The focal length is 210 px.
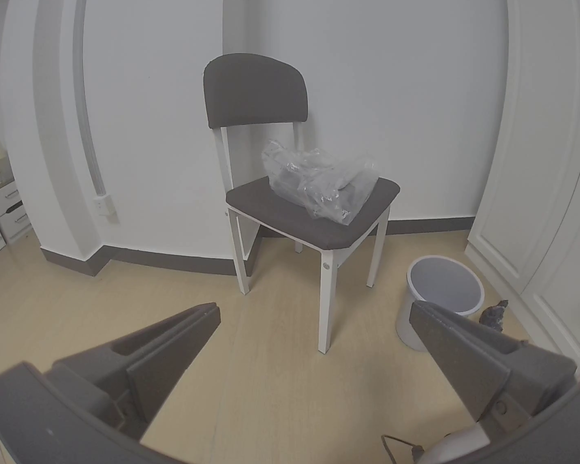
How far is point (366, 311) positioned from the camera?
721 mm

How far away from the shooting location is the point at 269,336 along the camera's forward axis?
26.54 inches

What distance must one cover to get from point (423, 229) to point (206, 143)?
1.163 metres

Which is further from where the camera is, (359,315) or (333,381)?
(359,315)

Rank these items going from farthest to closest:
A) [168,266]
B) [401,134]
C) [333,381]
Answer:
[168,266]
[401,134]
[333,381]

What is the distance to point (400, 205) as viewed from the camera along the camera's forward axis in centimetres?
100.2

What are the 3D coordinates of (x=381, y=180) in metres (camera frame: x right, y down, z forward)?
(0.281, -0.153, 0.594)

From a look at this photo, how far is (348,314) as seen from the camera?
722 millimetres

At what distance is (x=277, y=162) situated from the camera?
446mm

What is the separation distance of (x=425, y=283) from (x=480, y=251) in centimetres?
46.4

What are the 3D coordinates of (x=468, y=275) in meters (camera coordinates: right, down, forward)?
(0.525, 0.149, 0.504)

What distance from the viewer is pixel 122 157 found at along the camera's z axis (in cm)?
66.3

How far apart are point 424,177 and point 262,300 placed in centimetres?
94.4

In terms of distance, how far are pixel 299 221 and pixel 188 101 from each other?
523mm

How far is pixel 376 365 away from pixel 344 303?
0.835 feet

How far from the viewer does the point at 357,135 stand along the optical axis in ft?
2.713

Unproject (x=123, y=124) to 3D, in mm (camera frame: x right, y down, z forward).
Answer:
(-610, -357, 591)

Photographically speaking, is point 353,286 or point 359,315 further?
point 353,286

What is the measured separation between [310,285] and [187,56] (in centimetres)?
91.1

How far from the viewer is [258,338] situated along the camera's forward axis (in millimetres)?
670

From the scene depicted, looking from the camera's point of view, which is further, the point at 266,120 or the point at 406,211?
the point at 406,211

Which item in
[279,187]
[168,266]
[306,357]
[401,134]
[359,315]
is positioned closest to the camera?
[279,187]

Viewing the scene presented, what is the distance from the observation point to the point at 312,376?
554mm
